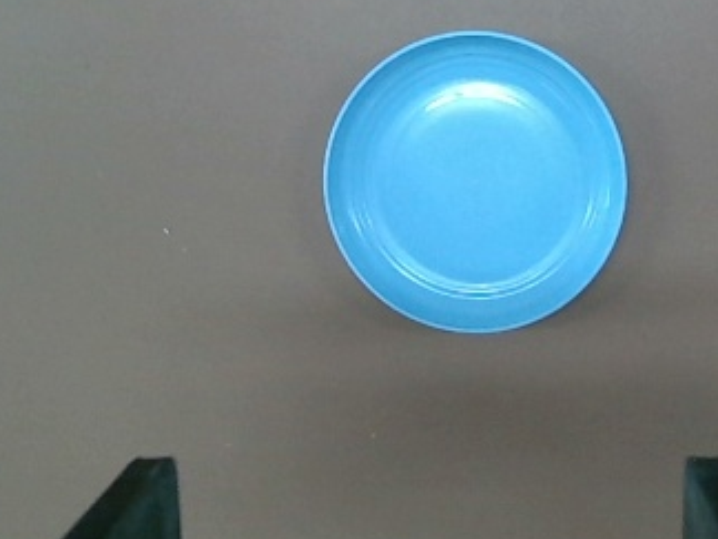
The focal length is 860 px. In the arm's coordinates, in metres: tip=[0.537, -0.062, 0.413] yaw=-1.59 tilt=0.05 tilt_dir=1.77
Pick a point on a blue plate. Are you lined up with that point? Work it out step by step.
Blue plate: pixel (473, 165)
Going straight down, the gripper lands at: (505, 183)
Offset right in the image ≈ -0.021 m
Offset up in the image ≈ 0.012 m
Image right, in the arm's axes = (cos(yaw), sin(yaw)) = (cos(-1.59), sin(-1.59)) = (-0.019, -1.000)
Image up, in the arm's axes = (-sin(yaw), cos(yaw)) = (1.000, -0.019)
Move = offset right × image right + offset up × image up = -0.021 × (-0.019, -1.000) + 0.012 × (1.000, -0.019) = (0.012, 0.021) m
Goal = tip + move = (0.537, -0.062) + (0.012, 0.021) = (0.549, -0.041) m
Length of the move = √(0.012² + 0.021²) = 0.024 m
Lined up (within 0.02 m)? 0.024 ≥ 0.02, so no
